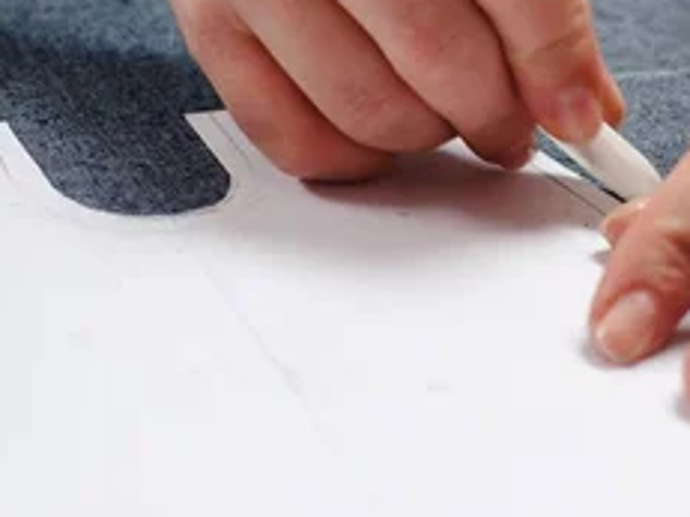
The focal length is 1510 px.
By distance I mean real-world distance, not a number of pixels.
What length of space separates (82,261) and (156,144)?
112mm

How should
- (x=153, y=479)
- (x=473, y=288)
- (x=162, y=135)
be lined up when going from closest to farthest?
(x=153, y=479)
(x=473, y=288)
(x=162, y=135)

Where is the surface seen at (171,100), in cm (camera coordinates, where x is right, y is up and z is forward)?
(-7, 6, 62)

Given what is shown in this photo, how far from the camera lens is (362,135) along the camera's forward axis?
1.69ft

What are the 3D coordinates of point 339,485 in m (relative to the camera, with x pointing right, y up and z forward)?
(0.00, -0.06, 0.38)

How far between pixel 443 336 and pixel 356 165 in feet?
0.33

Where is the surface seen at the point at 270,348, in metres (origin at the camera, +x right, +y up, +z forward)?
(-0.02, -0.03, 0.44)

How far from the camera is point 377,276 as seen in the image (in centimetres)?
48

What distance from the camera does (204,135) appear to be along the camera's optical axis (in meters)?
0.58

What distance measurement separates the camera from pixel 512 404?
1.37 ft

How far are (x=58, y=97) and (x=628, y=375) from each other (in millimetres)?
283

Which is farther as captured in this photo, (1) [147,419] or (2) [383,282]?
(2) [383,282]

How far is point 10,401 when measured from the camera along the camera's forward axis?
0.40 m

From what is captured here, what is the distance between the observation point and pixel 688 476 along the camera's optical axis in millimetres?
389

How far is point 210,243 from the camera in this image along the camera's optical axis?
49 cm

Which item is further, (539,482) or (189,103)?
(189,103)

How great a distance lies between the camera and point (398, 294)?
47 centimetres

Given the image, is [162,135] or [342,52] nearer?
[342,52]

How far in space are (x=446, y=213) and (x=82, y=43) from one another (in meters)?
0.23

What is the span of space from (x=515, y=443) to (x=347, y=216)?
14 centimetres

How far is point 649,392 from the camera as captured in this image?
423 millimetres

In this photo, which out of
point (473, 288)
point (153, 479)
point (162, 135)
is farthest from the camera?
point (162, 135)

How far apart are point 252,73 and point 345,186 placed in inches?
2.2
